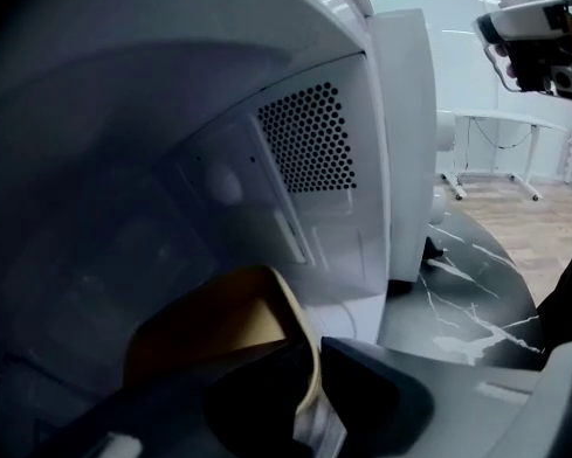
Depth-wise, of the tan food container seen at 208,320 and pixel 391,215, the nearer is pixel 391,215.
The distance from the camera to pixel 283,112 is 9 cm.
In camera coordinates, pixel 324,330 has a depth of 13 cm.
From the viewpoint of this photo, pixel 339,333 is 12 cm away.
